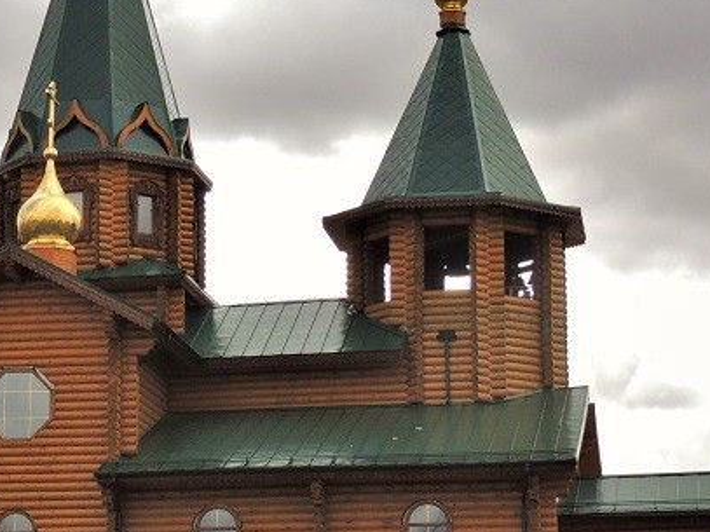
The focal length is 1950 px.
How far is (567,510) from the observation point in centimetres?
3398

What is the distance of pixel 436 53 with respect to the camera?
130 ft

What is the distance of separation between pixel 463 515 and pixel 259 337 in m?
6.30

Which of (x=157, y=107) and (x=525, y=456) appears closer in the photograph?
(x=525, y=456)

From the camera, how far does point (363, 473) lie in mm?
32416

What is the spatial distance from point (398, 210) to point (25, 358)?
7687 mm

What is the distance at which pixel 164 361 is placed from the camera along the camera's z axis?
35.8 metres

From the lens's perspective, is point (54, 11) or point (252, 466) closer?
point (252, 466)

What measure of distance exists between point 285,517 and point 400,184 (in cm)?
767

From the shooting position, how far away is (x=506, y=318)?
119ft

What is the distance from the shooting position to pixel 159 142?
3920 cm

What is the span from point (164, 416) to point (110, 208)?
4.64m

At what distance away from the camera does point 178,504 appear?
33074mm

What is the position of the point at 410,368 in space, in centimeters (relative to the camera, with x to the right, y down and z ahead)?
(102, 190, 3595)

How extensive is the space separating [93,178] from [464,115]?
740 centimetres

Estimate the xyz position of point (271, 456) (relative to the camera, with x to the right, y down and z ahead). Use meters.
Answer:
(-1.43, 3.25, 33.16)

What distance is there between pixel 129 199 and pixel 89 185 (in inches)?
33.7

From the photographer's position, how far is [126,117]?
128ft

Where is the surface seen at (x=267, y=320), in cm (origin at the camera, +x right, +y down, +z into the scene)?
(-169, 105, 3761)

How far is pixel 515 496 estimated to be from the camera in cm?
3232
